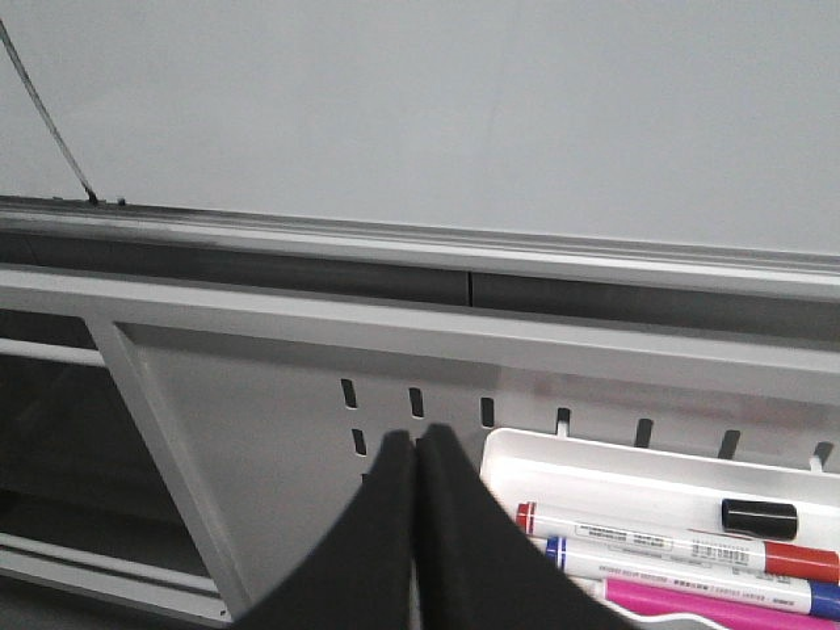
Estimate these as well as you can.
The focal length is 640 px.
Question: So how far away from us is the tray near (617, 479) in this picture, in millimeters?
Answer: 347 mm

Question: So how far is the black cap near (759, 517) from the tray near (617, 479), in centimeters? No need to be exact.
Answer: 7 cm

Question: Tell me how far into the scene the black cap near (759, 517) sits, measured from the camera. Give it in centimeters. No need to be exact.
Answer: 32 cm

